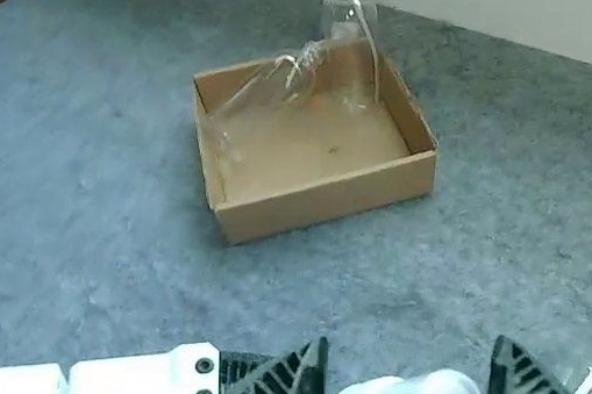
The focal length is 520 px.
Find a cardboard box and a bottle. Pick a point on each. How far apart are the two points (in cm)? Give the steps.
Cardboard box: pixel (328, 165), depth ~ 40.5 cm
Bottle: pixel (349, 12), depth ~ 36.7 cm
Difference in the image plane ~ 10.2 cm
Depth difference = 40.5 - 36.7 = 3.8 cm
Distance = sqrt(difference in the image plane**2 + depth difference**2) = sqrt(10.2**2 + 3.8**2) = 10.9 cm
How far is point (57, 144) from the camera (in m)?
0.439
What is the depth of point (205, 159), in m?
0.365
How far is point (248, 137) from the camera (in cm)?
42.7
